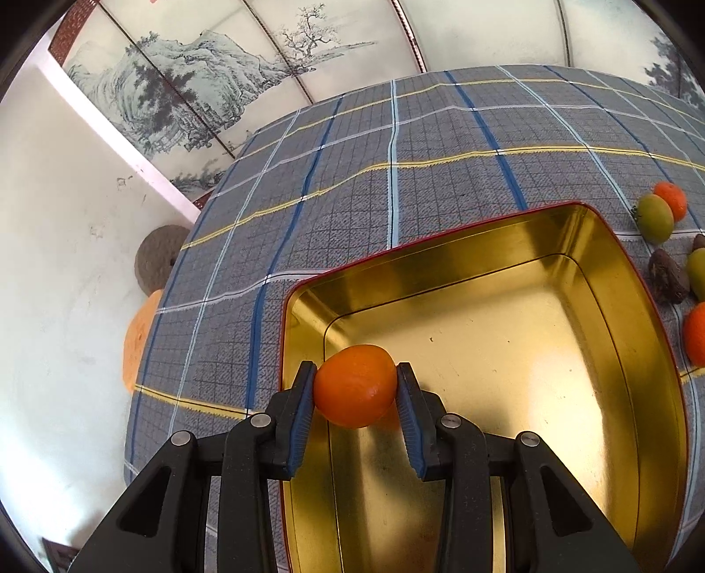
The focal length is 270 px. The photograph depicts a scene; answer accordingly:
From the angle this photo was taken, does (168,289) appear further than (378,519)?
Yes

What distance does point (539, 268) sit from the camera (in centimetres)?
13.7

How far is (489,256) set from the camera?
0.133 m

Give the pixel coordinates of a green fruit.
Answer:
(656,218)

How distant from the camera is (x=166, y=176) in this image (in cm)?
118.5

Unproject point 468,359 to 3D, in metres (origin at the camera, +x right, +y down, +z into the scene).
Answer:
(0.063, 0.033, 0.135)

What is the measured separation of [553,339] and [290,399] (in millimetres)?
136

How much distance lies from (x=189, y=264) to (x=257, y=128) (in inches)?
38.82

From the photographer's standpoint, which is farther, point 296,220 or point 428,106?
point 428,106

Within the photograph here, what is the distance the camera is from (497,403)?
0.118 meters

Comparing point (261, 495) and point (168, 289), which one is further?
point (168, 289)

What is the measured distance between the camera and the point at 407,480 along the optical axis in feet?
0.382

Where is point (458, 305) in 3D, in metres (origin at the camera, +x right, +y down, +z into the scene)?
(0.061, 0.004, 0.150)

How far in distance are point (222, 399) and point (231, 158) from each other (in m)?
1.312

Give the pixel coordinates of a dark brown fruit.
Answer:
(667, 276)

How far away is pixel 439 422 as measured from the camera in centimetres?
7.5

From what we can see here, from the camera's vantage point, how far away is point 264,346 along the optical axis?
192 mm

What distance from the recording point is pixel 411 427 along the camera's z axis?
0.081 m

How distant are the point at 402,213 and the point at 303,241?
0.089m

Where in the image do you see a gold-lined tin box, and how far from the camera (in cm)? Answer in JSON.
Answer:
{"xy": [506, 247], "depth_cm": 12.7}
